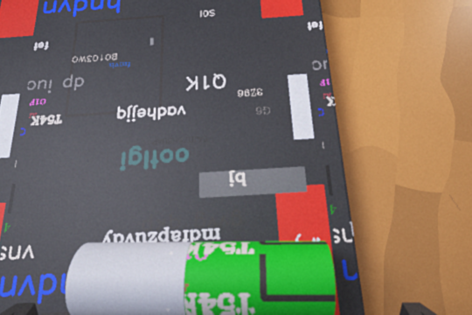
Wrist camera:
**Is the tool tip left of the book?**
No.

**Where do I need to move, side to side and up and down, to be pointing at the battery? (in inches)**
left 0.2, then up 0.3

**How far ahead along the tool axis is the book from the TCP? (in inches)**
1.9

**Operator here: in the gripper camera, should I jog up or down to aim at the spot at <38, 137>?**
up

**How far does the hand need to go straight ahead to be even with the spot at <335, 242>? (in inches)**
0.9

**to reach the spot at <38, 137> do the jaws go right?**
No.

